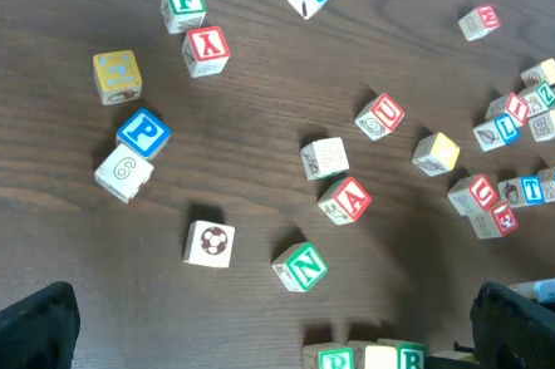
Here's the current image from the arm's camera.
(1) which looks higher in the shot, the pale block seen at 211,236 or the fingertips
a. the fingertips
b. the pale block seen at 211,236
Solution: b
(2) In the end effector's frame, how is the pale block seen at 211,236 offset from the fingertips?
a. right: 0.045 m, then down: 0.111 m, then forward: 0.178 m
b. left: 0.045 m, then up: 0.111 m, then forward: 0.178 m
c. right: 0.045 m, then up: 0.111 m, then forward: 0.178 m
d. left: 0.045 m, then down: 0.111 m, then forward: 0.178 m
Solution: d
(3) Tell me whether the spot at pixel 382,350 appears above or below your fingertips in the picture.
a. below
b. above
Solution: a
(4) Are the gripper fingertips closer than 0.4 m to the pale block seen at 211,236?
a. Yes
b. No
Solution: a
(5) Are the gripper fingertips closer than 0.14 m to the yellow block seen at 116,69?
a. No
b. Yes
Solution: a
